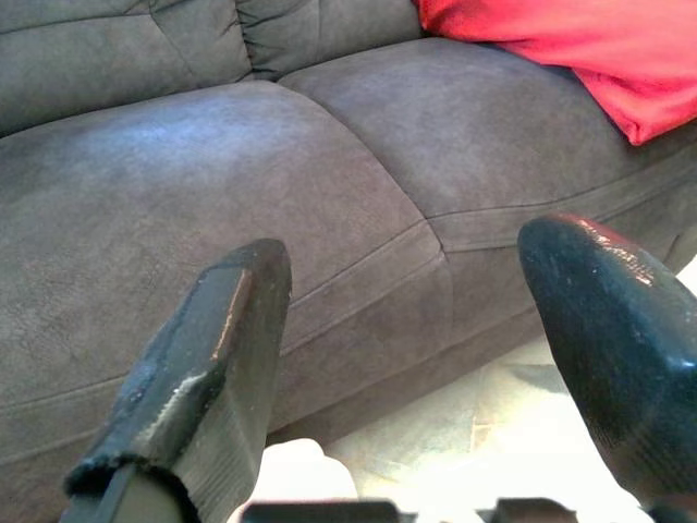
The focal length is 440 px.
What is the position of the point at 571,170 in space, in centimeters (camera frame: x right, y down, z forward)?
(25.1, -9.4, 48.8)

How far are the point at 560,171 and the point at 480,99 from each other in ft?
0.436

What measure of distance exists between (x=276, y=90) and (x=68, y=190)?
1.120 feet

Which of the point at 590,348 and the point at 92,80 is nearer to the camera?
the point at 590,348

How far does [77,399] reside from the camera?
32.5cm

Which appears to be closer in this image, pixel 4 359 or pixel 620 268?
pixel 620 268

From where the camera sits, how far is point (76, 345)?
12.90 inches

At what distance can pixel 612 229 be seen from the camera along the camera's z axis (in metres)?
0.531

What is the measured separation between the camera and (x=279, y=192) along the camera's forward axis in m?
0.420

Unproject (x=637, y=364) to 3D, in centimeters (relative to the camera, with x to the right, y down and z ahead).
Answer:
(4.1, 1.6, 6.1)

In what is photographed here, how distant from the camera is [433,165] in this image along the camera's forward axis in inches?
18.58

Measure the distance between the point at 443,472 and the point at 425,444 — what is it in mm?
47

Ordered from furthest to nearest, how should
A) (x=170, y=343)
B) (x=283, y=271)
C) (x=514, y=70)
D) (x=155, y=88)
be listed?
(x=155, y=88) → (x=514, y=70) → (x=283, y=271) → (x=170, y=343)

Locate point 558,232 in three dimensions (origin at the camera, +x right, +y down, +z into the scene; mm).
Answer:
(41, -4, 84)

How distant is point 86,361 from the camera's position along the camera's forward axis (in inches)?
12.88

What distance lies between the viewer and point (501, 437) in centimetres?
65.4

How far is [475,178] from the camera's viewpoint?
46.3 cm

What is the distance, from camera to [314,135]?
49.9 centimetres

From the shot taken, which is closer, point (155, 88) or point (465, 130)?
point (465, 130)

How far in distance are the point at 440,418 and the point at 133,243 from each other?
527mm

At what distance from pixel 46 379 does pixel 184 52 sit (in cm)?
56.7

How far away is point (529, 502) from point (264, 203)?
1.259ft

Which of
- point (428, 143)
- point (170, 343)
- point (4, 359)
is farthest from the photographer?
point (428, 143)
